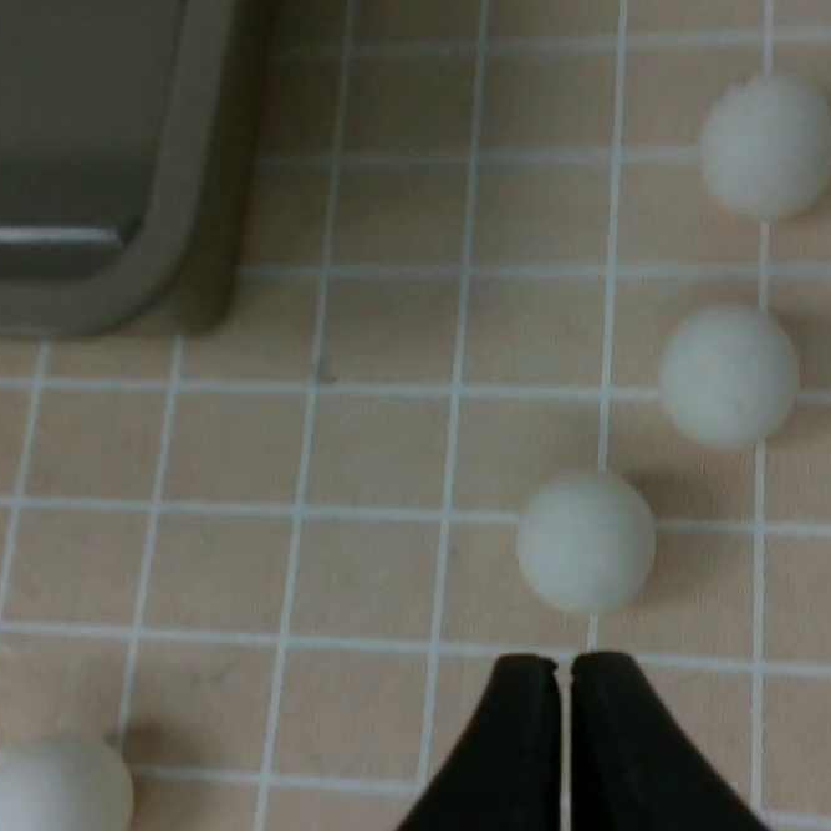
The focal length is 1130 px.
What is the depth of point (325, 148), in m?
0.39
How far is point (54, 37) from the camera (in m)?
0.41
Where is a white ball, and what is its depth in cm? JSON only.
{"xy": [766, 142], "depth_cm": 32.5}
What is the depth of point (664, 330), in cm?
35.5
